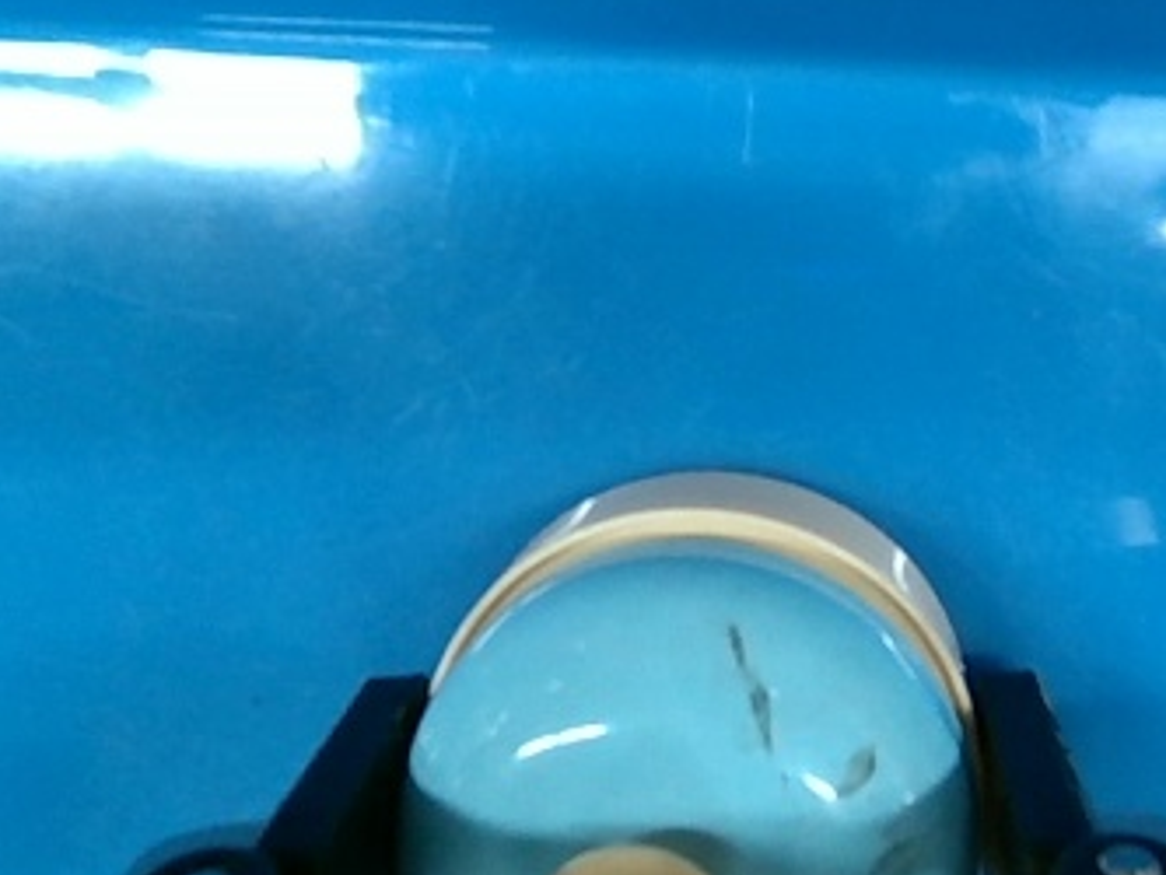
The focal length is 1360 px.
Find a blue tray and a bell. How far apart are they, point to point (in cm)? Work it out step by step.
Blue tray: at (712, 159), depth ≈ 15.8 cm
Bell: at (698, 792), depth ≈ 12.1 cm
Difference in the image plane ≈ 5.9 cm
Depth difference = 15.8 - 12.1 = 3.7 cm
Distance = √(difference in the image plane² + depth difference²) = √(5.9² + 3.7²) = 7.0 cm
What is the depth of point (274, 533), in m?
0.164
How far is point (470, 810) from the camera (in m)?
0.125
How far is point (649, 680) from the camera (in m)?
0.125
